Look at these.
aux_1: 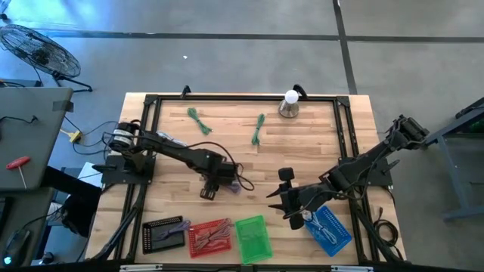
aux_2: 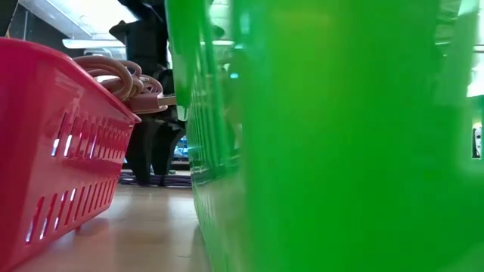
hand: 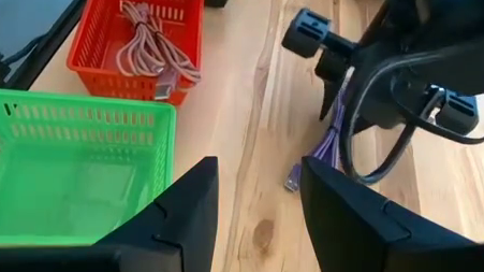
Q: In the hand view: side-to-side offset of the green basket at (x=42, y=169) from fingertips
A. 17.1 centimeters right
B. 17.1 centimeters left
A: B
